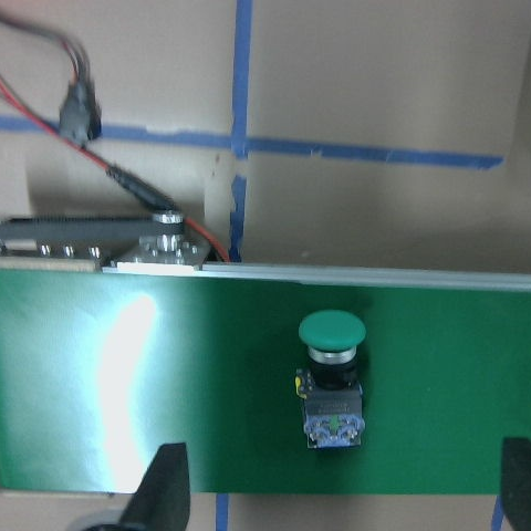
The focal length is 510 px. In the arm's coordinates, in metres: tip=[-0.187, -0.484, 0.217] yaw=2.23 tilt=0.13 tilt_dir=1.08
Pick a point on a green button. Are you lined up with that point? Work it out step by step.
Green button: pixel (331, 331)
Where the gripper would land: (309, 306)
Gap right in the picture ≈ 0.012 m
Gap up in the picture ≈ -0.013 m
Picture right, in the arm's axes = (cos(yaw), sin(yaw)) = (cos(2.23), sin(2.23)) = (-0.612, 0.790)
Picture up, in the arm's axes = (-sin(yaw), cos(yaw)) = (-0.790, -0.612)
Move = gap right · picture right + gap up · picture up = 0.012 · (-0.612, 0.790) + (-0.013) · (-0.790, -0.612) = (0.003, 0.017) m
Goal = tip + move = (-0.187, -0.484) + (0.003, 0.017) = (-0.184, -0.467) m
Length of the move = √(0.003² + 0.017²) = 0.017 m
Lined up (within 0.02 m)? 0.017 < 0.02, so yes
